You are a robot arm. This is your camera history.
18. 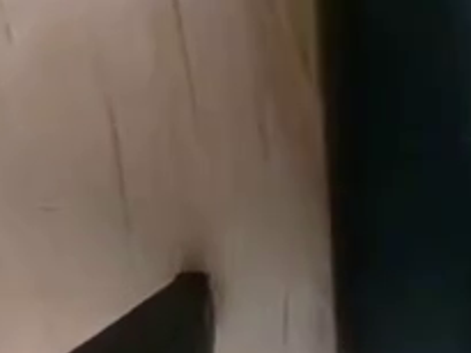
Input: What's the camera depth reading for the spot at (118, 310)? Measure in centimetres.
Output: 11.0 cm.
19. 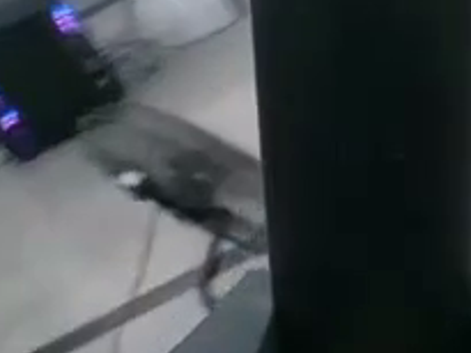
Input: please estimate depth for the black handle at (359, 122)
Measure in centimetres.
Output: 7.9 cm.
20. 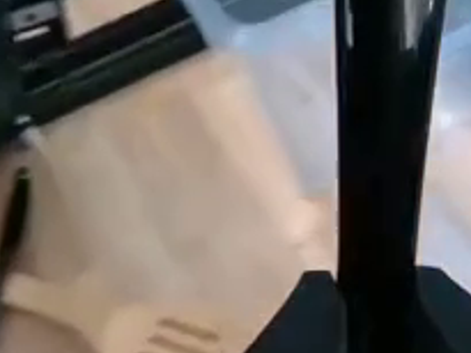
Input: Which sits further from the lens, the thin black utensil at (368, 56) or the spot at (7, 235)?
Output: The spot at (7, 235).
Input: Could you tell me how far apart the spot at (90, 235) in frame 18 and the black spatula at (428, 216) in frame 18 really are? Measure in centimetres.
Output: 4.7 cm.
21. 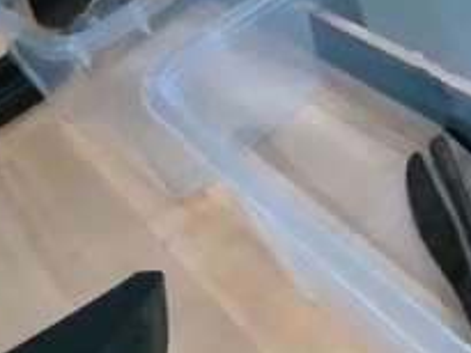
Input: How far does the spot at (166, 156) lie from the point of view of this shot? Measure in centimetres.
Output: 51.6 cm.
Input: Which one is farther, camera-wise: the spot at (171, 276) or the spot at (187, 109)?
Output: The spot at (171, 276).
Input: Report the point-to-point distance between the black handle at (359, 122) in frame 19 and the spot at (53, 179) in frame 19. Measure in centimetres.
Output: 278.1 cm.
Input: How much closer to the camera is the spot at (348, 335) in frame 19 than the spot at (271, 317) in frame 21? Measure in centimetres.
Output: 34.0 cm.
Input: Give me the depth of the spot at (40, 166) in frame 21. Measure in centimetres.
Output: 60.7 cm.
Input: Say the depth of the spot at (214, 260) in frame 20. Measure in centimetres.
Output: 48.7 cm.
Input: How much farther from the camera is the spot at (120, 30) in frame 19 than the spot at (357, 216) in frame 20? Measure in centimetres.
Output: 298.2 cm.
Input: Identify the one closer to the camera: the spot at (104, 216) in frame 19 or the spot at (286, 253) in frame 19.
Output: The spot at (286, 253) in frame 19.
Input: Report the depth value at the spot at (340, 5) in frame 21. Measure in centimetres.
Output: 40.1 cm.
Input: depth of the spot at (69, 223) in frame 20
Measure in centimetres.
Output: 54.6 cm.
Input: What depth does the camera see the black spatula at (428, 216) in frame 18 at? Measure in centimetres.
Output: 7.9 cm.
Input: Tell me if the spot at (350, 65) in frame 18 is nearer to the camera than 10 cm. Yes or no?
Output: Yes.
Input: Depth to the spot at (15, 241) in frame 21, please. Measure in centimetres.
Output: 54.9 cm.
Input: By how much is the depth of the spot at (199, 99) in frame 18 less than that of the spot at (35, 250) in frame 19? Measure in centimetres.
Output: 239.4 cm.
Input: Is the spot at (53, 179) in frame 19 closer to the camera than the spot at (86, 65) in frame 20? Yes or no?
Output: No.
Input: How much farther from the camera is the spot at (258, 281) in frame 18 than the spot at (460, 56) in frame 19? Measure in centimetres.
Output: 2.9 cm.
